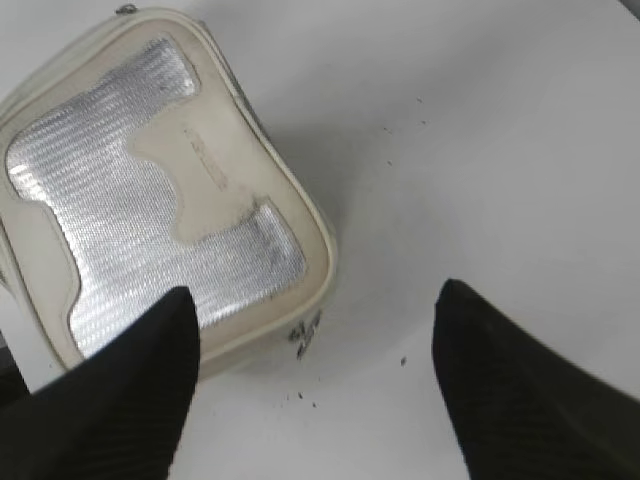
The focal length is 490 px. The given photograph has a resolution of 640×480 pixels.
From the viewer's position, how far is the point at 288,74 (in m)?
0.407

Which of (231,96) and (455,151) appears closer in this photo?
(231,96)

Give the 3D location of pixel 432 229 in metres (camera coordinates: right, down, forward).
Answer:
(0.081, 0.006, 0.363)

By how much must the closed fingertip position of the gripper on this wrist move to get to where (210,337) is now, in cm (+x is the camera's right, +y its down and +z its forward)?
(-5.1, 2.8, 10.7)

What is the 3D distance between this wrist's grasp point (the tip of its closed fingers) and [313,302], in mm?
114

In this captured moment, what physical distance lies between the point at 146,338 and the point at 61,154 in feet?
0.684

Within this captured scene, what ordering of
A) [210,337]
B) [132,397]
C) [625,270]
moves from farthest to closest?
[625,270] > [210,337] > [132,397]

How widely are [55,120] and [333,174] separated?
19.2 centimetres

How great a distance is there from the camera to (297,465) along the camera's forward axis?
338 millimetres

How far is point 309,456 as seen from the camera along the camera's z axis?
0.339 m

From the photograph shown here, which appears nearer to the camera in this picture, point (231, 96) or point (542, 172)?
point (231, 96)

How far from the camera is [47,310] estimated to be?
245mm

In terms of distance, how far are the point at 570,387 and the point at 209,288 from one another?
0.188 meters

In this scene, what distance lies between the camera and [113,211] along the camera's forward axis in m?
0.254

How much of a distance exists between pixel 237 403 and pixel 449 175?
0.228 metres

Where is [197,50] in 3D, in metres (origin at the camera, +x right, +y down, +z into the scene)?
(-0.067, -0.092, 0.265)

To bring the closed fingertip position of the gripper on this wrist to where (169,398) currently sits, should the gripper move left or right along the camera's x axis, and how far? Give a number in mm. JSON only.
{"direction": "left", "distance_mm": 30}

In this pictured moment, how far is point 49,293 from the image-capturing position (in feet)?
0.811

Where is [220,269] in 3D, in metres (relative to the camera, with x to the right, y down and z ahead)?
(-0.050, 0.024, 0.243)

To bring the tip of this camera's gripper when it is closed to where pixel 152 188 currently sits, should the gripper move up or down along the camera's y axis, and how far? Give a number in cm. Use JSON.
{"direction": "up", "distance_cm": 4.3}

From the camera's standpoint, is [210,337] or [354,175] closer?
[210,337]

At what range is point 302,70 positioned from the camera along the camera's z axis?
40.6cm

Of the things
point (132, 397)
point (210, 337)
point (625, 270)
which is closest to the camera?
point (132, 397)

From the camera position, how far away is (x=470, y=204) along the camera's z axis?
0.363m

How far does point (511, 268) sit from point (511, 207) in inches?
1.76

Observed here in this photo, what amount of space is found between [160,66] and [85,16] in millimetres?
240

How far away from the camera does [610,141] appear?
14.15 inches
